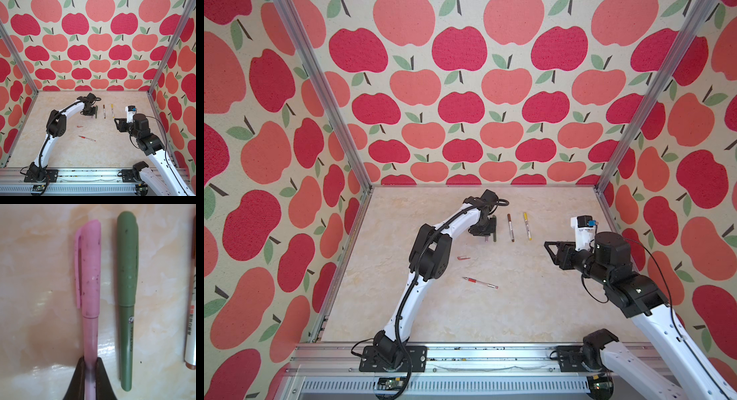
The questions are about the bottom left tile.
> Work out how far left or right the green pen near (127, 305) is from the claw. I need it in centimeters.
To be in line with the green pen near (127, 305), the fingertips should slide 3.0 centimeters right.
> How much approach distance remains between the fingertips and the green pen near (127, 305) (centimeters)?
Measured along the approach axis, the fingertips are short of the green pen near (127, 305) by 1.1 centimeters.
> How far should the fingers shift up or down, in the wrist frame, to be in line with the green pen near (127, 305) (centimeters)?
According to the wrist camera, the green pen near (127, 305) sits relative to the claw's center line at 4.6 centimeters up.
